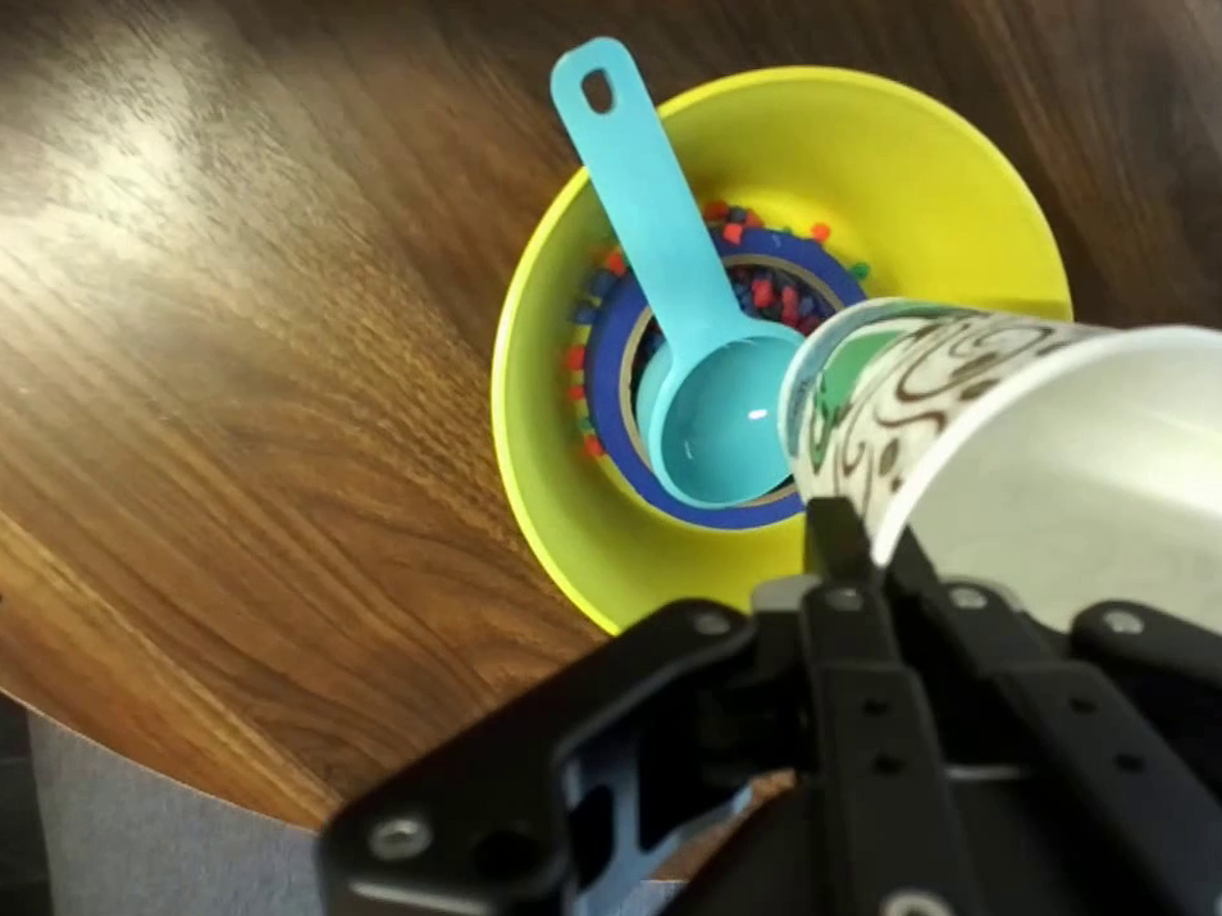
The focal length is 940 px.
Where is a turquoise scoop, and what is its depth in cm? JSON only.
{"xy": [724, 415], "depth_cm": 29.3}
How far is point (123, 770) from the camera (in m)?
0.961
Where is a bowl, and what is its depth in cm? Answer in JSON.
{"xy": [933, 191], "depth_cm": 29.0}
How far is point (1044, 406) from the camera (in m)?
0.212
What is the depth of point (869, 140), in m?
0.279
